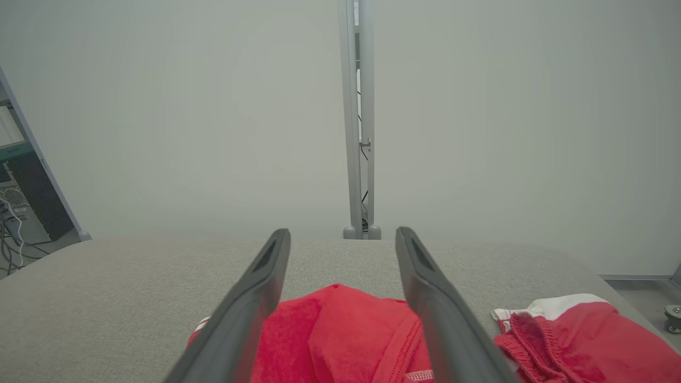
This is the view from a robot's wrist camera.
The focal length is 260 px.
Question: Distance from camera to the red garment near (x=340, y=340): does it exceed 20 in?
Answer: no

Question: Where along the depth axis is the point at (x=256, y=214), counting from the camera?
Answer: Around 32.6 in.

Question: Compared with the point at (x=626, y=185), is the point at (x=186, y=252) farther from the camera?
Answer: no

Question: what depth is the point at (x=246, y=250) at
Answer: Roughly 19.3 in.

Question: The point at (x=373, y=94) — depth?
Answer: It's about 25.6 in away.

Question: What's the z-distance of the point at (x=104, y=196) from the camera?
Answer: I'd say 33.7 in.

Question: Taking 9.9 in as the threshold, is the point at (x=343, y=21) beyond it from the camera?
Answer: yes

